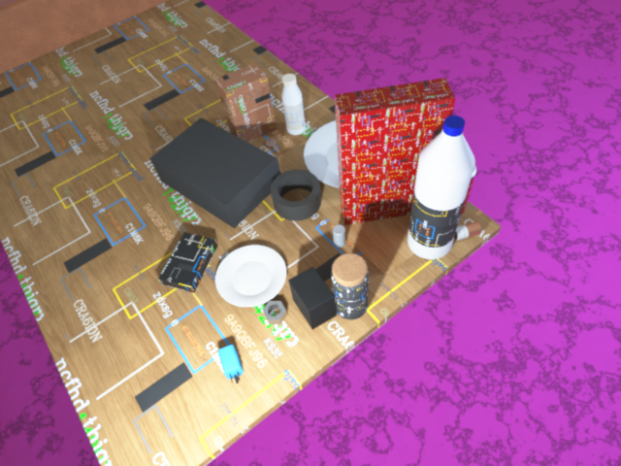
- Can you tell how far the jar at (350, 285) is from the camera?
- 77 centimetres
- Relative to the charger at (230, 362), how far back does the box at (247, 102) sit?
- 28 centimetres
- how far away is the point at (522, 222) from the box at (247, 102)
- 138 centimetres
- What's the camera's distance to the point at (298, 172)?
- 103 centimetres
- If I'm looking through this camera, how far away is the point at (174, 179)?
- 104 centimetres
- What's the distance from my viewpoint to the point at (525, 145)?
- 222 centimetres
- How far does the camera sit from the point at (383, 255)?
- 94 centimetres
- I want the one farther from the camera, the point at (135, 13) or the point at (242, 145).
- The point at (135, 13)
